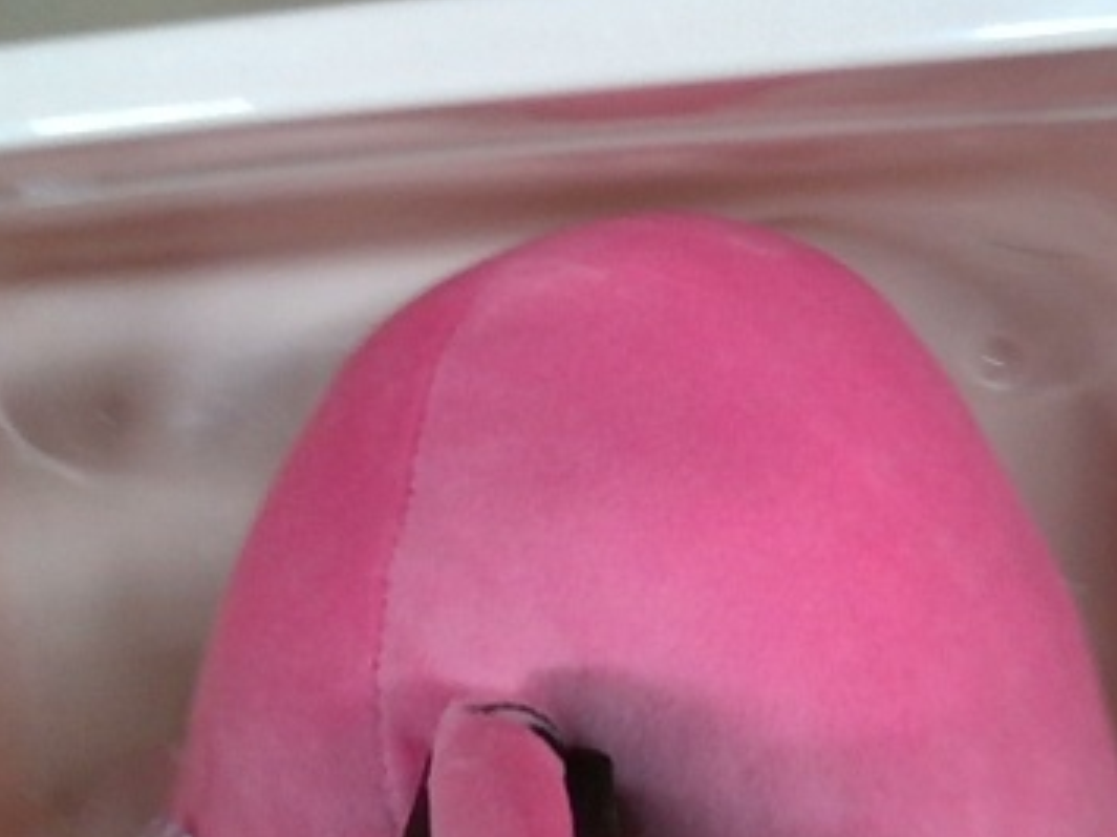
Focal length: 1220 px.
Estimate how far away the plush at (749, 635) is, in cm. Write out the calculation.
True size ≈ 13.5 cm
Edges: (186, 746), (1057, 575)
Apparent size = √((1057 - 186)² + (746 - 575)²) = 888 px
Distance from the camera = focal length × true size / apparent size = 1220 × 13.5 / 888 = 18.5 cm
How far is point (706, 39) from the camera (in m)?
0.123
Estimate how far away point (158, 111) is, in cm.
13.1
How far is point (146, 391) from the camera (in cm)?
28.6
